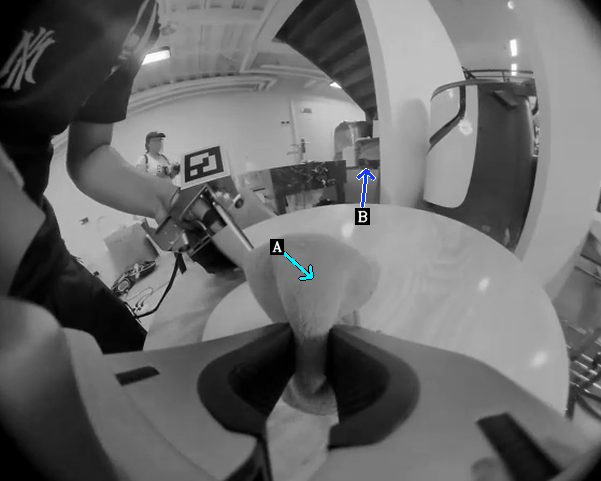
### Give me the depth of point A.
The depth is 96 mm.

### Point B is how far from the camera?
Approximately 1027 mm.

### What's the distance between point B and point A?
Best guess: 1145 mm.

